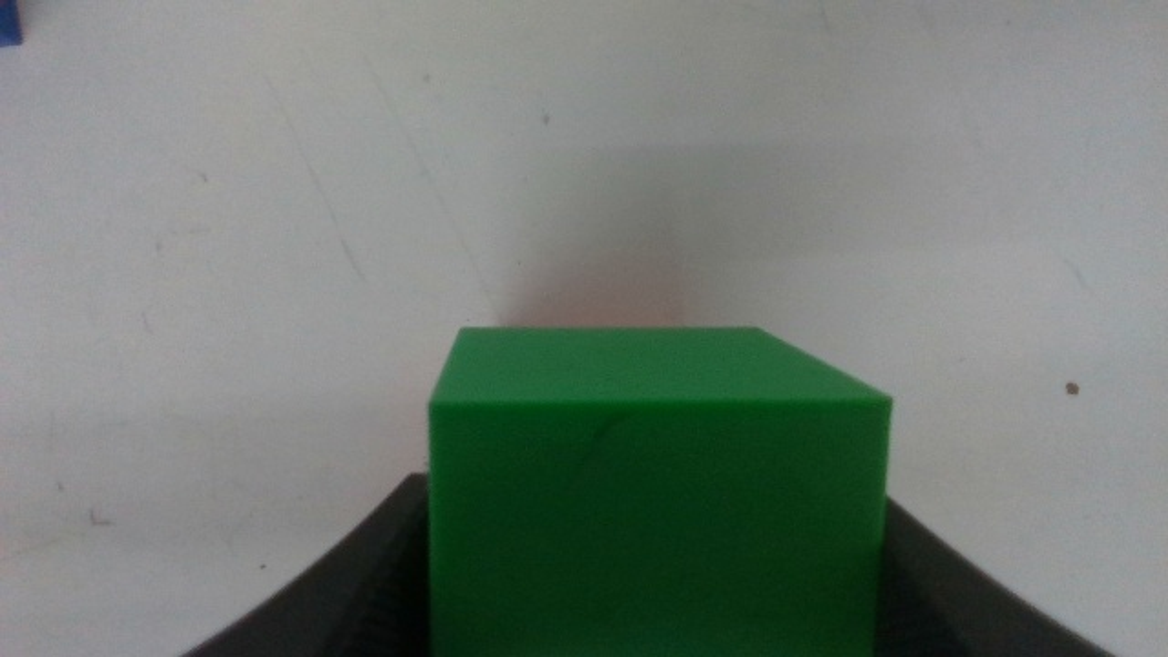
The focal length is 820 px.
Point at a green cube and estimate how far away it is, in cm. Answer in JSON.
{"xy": [659, 457], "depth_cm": 10.3}
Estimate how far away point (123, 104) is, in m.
0.19
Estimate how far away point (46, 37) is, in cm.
19.2
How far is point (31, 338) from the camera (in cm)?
19.8
